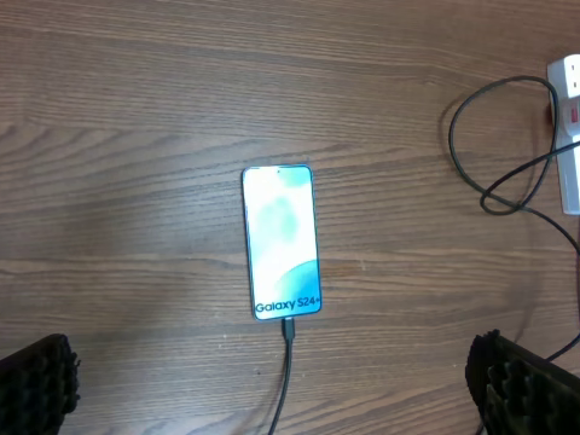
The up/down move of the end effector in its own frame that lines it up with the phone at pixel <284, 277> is 6.4 inches down.
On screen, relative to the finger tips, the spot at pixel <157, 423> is lower.
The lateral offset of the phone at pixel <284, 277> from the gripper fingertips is 0.9 inches right.
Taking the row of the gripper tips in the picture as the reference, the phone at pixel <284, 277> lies above it.
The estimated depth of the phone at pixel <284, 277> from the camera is 16.2 inches.
